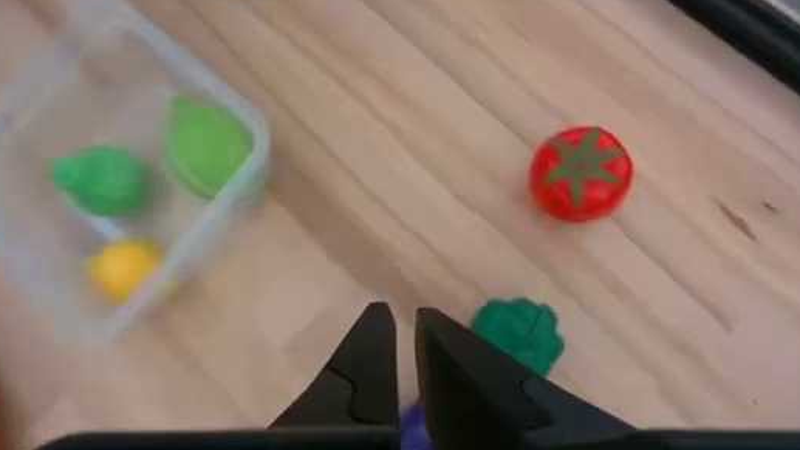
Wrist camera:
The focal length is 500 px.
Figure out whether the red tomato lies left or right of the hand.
Right
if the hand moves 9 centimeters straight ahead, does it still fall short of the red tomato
Yes
